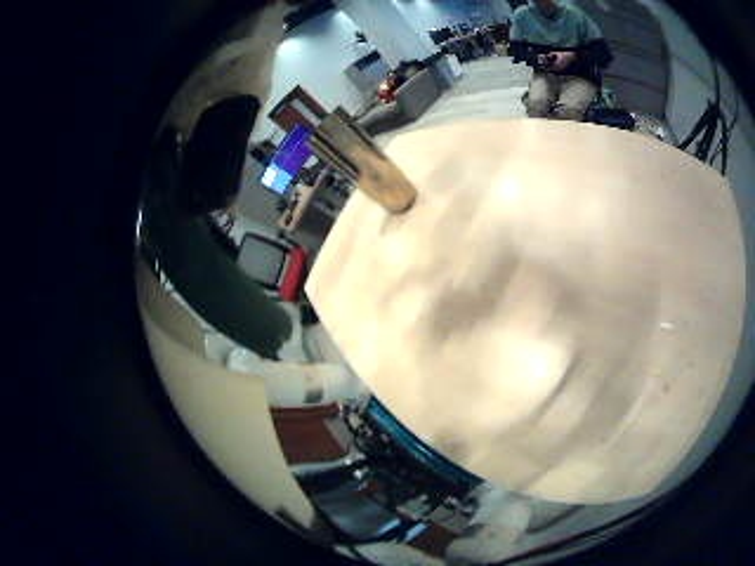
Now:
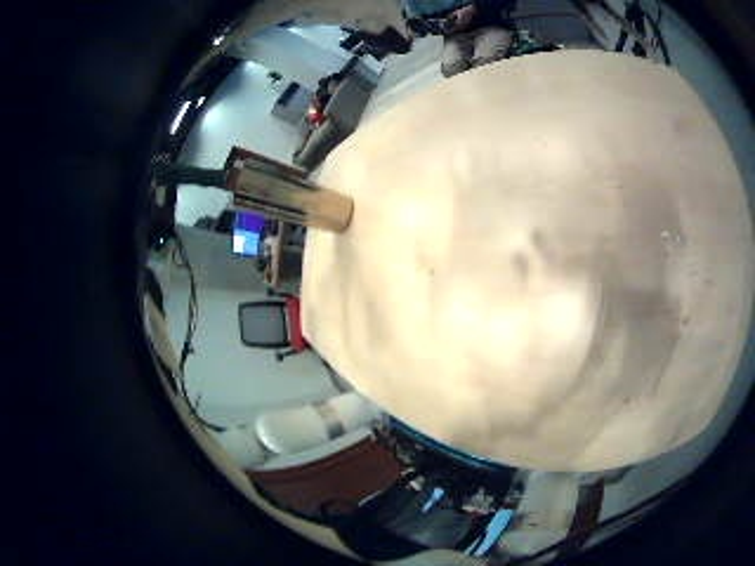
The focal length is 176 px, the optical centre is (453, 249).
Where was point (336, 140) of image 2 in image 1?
[395, 122]
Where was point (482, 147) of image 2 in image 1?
[557, 197]
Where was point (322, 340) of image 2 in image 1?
[325, 305]
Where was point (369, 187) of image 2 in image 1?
[437, 185]
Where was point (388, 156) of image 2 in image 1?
[465, 166]
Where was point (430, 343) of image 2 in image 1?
[456, 345]
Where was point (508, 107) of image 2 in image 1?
[587, 172]
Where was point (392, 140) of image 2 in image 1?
[473, 153]
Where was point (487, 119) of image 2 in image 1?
[567, 174]
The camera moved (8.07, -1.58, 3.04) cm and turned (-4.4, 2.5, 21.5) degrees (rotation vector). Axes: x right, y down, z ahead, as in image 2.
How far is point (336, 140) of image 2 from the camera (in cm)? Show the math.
In image 1: (395, 122)
Lens distortion: too large to triangulate
Estimated depth ≈ 213.5 cm
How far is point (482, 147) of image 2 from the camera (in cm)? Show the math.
In image 1: (557, 197)
Lens distortion: too large to triangulate
Estimated depth ≈ 25.3 cm
